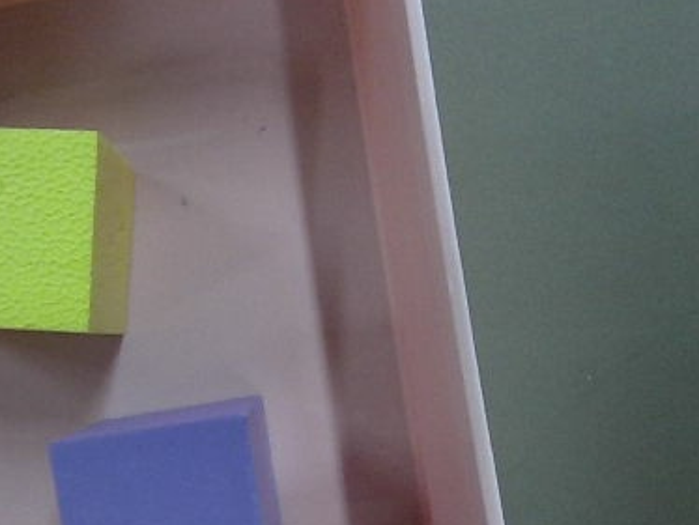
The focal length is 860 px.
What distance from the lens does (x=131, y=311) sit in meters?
0.314

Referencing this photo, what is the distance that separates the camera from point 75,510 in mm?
249

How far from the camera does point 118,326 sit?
0.297 meters

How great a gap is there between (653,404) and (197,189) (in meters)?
0.183

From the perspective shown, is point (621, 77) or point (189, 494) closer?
point (189, 494)

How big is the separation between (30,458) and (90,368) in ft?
0.130

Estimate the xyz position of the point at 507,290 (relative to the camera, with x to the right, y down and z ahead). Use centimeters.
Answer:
(5.7, 1.0, 32.0)

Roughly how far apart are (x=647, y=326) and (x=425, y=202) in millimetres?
130

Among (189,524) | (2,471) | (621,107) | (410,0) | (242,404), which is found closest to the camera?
(410,0)

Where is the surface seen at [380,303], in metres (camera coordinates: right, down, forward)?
(0.011, 0.015, 0.318)

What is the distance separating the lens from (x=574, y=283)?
321mm

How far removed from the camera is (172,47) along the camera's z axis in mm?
322

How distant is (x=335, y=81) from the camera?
0.324 metres

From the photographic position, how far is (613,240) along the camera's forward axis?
32.3 centimetres

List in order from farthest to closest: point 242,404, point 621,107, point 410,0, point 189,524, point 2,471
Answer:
point 621,107
point 2,471
point 242,404
point 189,524
point 410,0

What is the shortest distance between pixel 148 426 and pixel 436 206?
4.38 inches

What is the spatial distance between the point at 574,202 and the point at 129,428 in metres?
0.178

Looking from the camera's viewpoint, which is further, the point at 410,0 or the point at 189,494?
the point at 189,494

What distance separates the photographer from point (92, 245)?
0.255m

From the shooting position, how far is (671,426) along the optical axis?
31.8 cm

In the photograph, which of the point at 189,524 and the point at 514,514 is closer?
the point at 189,524

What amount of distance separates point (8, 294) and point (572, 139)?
0.673ft

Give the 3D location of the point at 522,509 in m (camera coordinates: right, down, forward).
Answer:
(0.062, 0.089, 0.313)
